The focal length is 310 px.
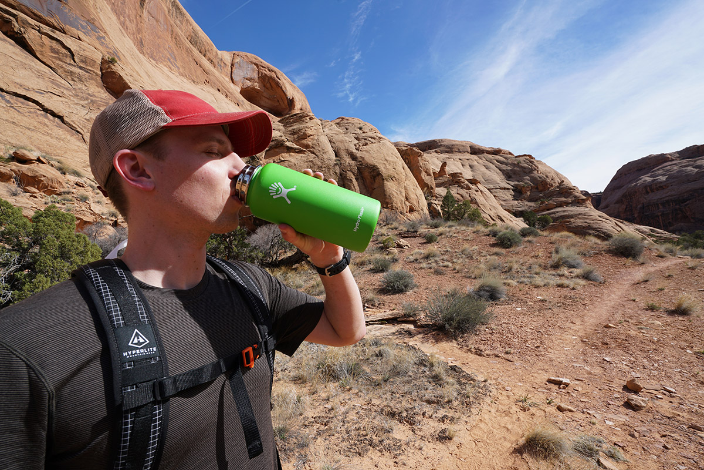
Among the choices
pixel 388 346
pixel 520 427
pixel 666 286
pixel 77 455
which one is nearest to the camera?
pixel 77 455

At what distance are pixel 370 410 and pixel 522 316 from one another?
4779mm

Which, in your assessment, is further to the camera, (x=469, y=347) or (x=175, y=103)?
(x=469, y=347)

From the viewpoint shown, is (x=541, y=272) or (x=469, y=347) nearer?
(x=469, y=347)

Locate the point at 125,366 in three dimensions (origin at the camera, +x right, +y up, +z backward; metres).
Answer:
(-0.59, -0.34, -0.80)

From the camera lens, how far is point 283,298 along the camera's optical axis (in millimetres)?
1529

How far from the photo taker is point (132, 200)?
1.12 m

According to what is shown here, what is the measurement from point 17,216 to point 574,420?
7984 mm

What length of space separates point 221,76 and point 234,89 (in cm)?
145

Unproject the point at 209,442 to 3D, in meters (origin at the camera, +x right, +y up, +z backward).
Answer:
(-0.46, -0.67, -0.99)

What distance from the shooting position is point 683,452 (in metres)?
3.03

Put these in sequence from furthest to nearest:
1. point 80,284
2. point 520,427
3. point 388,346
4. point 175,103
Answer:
point 388,346 → point 520,427 → point 175,103 → point 80,284

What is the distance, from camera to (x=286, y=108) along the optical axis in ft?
104

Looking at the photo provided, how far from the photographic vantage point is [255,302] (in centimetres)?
129

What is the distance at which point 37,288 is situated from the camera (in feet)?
13.8

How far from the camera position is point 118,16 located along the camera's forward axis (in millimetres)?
18359

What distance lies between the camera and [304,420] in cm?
347

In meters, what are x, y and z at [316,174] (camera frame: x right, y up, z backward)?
(-0.18, 0.31, -1.56)

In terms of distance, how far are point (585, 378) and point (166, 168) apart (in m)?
5.73

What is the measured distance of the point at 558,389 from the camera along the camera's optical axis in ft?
13.5

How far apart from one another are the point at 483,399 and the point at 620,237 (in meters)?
14.9

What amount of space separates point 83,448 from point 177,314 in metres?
0.39

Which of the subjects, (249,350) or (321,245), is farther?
(321,245)
